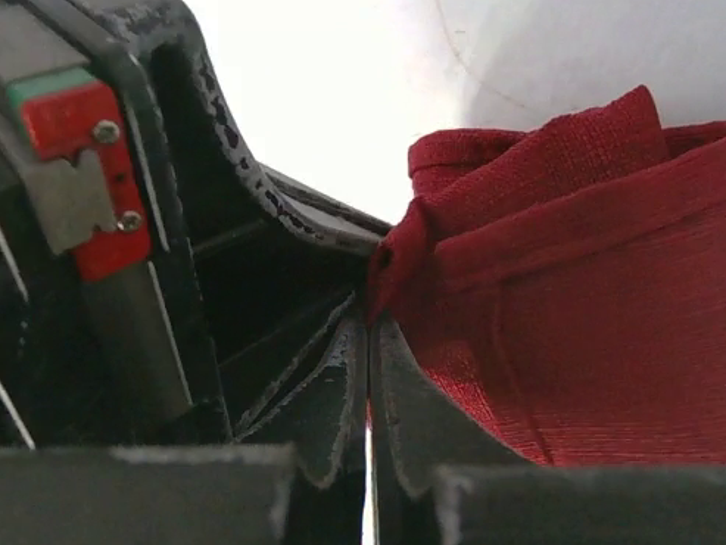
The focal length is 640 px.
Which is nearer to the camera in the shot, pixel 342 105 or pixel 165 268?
pixel 165 268

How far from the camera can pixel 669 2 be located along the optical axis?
13.1cm

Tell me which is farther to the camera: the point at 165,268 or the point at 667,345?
the point at 667,345

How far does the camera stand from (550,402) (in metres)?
0.143

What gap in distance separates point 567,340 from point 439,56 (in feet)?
0.340

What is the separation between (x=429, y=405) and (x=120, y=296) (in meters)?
0.045

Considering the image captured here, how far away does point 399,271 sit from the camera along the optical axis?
142mm

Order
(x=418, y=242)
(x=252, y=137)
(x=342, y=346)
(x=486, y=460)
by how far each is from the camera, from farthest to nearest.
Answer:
(x=252, y=137) → (x=418, y=242) → (x=342, y=346) → (x=486, y=460)

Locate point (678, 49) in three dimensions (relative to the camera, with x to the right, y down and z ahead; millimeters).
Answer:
(67, -48, 132)

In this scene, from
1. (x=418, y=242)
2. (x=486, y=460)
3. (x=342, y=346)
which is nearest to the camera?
(x=486, y=460)

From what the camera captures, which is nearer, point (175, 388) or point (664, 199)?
point (175, 388)

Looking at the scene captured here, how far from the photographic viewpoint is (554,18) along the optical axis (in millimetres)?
157

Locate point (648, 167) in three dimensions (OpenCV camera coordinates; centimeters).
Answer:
(5.7, -2.1, 12.5)

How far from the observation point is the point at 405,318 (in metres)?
0.151

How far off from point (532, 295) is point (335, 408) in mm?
64

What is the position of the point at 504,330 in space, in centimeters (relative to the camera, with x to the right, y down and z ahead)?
(3.2, 1.3, 14.2)

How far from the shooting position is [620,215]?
127mm

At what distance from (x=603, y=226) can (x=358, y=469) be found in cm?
8.3

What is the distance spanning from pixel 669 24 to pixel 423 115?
90mm

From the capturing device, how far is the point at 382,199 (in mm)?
240

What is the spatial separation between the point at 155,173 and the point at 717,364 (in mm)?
107

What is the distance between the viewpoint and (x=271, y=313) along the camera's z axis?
0.420 feet

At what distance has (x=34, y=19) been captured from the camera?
2.91 inches
